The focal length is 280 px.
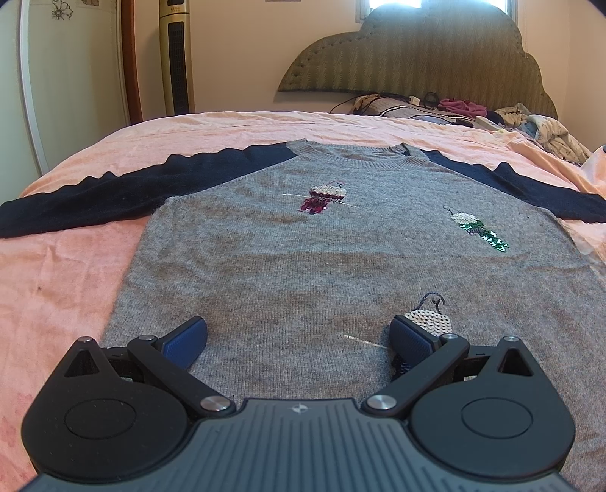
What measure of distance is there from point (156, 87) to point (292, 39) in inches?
27.57

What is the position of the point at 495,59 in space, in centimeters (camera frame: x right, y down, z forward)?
(115.1, -112.3, 105.6)

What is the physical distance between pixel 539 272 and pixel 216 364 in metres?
0.252

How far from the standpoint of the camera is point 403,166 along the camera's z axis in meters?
0.333

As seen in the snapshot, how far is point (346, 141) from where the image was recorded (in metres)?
0.418

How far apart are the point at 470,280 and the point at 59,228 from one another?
368mm

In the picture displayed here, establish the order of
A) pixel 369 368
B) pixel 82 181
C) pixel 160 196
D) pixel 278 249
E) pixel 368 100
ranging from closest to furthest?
pixel 369 368 < pixel 278 249 < pixel 160 196 < pixel 82 181 < pixel 368 100

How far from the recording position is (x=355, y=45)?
3.476 ft

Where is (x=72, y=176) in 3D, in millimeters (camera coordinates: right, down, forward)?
(-345, -116, 321)

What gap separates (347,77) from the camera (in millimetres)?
1155

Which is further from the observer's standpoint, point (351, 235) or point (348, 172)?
point (348, 172)

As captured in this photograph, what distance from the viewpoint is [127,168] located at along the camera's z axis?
0.330 m

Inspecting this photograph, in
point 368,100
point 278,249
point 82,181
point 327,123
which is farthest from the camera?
point 368,100

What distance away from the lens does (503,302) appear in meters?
0.153

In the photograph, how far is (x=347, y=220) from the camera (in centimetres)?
22.8

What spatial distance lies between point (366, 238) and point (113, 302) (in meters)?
0.183

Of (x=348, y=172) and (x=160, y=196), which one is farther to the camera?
(x=348, y=172)

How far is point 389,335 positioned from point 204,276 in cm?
11.5

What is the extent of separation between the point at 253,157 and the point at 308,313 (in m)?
0.246

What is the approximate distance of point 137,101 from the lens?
110.4cm

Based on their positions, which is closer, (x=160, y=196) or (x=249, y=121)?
(x=160, y=196)

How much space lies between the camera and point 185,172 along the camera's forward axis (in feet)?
0.958

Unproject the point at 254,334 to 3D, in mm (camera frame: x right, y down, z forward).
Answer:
(-22, 42, 140)
